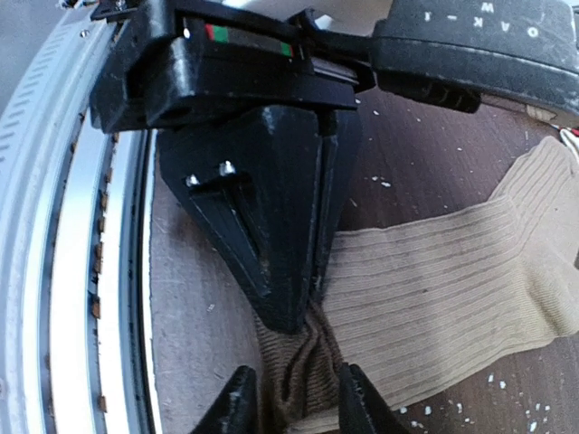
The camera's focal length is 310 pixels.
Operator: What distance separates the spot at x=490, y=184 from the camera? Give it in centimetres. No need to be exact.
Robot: Roughly 17 cm.
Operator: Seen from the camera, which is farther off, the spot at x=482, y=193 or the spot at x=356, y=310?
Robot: The spot at x=482, y=193.
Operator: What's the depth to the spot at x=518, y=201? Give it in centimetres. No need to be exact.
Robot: Roughly 16 cm.
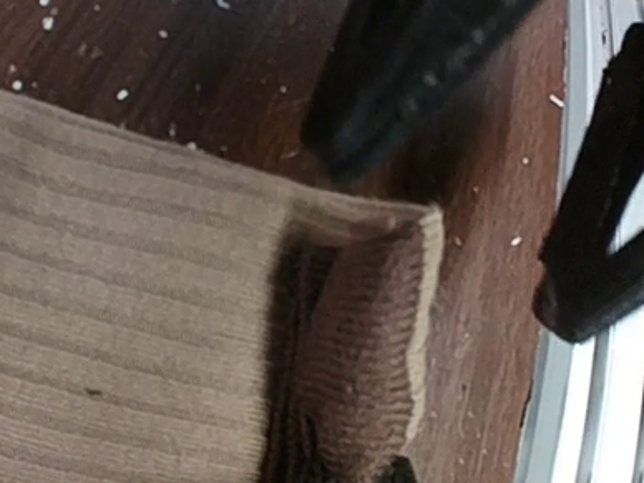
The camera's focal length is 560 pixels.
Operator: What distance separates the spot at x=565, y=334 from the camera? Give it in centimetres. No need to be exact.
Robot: Roughly 9 cm.
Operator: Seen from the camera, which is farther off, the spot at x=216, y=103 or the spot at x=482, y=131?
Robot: The spot at x=482, y=131.
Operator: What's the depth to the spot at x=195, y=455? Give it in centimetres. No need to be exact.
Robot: Roughly 9 cm.
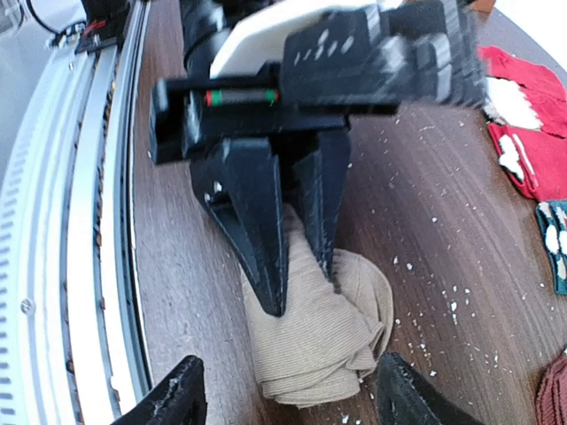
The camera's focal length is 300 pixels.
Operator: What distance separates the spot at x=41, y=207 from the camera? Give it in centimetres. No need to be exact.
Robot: Roughly 18 cm.
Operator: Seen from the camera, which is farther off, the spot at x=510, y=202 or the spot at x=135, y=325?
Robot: The spot at x=510, y=202.
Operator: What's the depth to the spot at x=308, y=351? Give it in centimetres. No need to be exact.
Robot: Roughly 11 cm.
